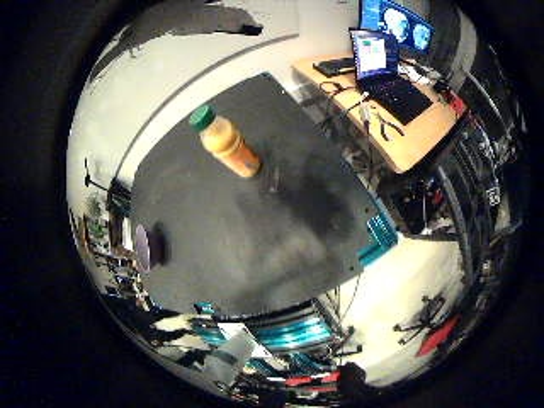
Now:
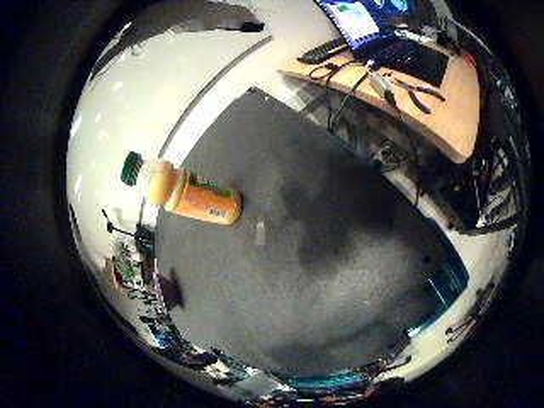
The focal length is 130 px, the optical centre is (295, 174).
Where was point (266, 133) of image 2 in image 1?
[281, 120]
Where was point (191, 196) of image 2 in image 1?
[242, 150]
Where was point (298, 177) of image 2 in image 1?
[303, 155]
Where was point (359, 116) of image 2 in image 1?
[344, 126]
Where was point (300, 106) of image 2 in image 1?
[299, 98]
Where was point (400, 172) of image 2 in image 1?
[363, 176]
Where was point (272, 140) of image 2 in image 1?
[287, 127]
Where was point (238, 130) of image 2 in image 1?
[255, 109]
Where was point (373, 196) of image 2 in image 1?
[341, 173]
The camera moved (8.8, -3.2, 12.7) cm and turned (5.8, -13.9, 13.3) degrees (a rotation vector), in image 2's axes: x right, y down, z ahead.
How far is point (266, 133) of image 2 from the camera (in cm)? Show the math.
In image 1: (281, 120)
Lens distortion: small
Without the rotation = (281, 120) rotated by (-5.8, 13.9, -13.3) degrees = (302, 136)
Parallax in x = 302 - 266 = 36 px
Pixels from centre = 302 - 295 = 7 px
Depth = (focal length * move right - pixels from centre * move ahead) / parallax = (130 * 8.8 - 7 * 12.7) / 36 = (1144 - 88.9) / 36 = 1055.1 / 36 = 29.3 cm
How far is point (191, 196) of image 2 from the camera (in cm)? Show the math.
In image 1: (242, 150)
Lens distortion: too large to triangulate
Estimated depth: about 14.0 cm
